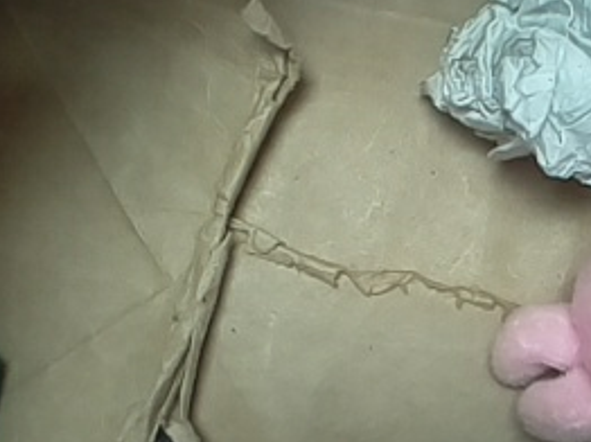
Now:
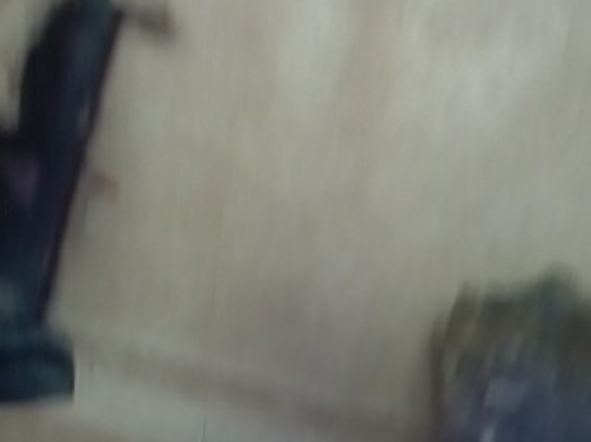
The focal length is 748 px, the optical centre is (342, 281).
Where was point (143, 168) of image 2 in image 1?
out of view
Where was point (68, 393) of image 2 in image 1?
out of view
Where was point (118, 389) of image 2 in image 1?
out of view
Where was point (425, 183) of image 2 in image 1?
out of view
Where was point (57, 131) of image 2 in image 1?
out of view
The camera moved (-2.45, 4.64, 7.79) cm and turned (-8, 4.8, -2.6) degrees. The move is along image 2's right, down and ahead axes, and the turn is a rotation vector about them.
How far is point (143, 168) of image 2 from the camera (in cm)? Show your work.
In image 1: out of view, so can't triangulate
Depth by eye ≈ 9.9 cm
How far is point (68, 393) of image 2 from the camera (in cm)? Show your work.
In image 1: out of view, so can't triangulate
Depth by eye ≈ 10.2 cm
